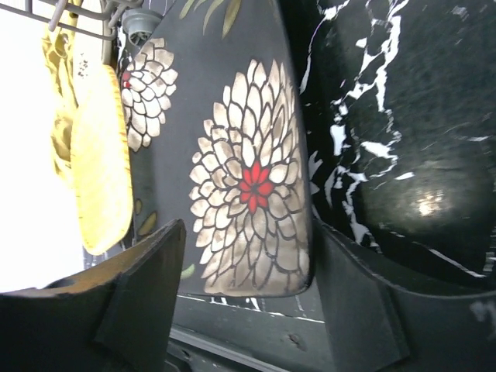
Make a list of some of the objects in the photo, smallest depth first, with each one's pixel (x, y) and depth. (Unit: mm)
gray plastic cap: [139, 24]; 234 mm
yellow cloth: [90, 150]; 403 mm

